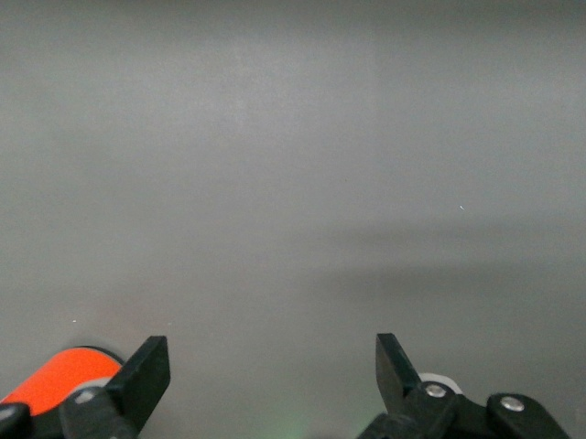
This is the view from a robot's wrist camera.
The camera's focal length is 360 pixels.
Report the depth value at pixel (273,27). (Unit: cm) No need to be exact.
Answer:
53
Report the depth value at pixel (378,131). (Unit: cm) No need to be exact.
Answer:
55
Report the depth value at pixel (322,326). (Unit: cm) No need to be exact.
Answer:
64
